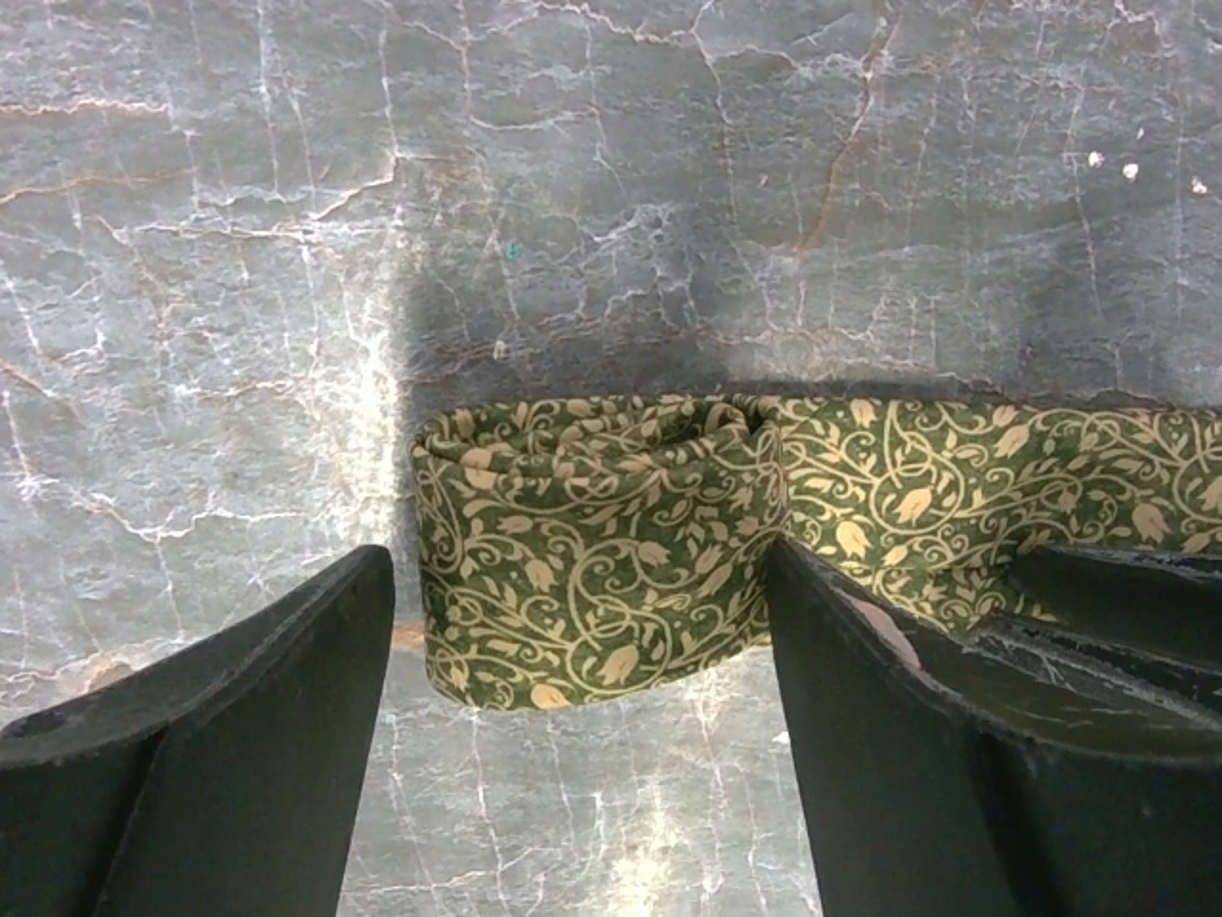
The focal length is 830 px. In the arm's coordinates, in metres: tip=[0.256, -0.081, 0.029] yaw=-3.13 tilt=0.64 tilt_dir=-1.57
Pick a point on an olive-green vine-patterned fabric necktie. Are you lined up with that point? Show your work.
Olive-green vine-patterned fabric necktie: pixel (606, 505)
Spot straight below the gripper: (576, 563)
Offset right in the image ≈ 0.005 m
Offset up in the image ≈ 0.016 m
Image right, in the arm's axes = (cos(yaw), sin(yaw)) = (cos(-3.13), sin(-3.13)) = (-1.000, -0.012)
Image up, in the arm's axes = (-sin(yaw), cos(yaw)) = (0.012, -1.000)
Move = offset right × image right + offset up × image up = 0.005 × (-1.000, -0.012) + 0.016 × (0.012, -1.000) = (-0.005, -0.016) m
Target = tip + move = (0.256, -0.081) + (-0.005, -0.016) = (0.251, -0.097) m
Length of the move = √((-0.005)² + (-0.016)²) = 0.017 m
Lined up (within 0.02 m)? 0.017 < 0.02, so yes
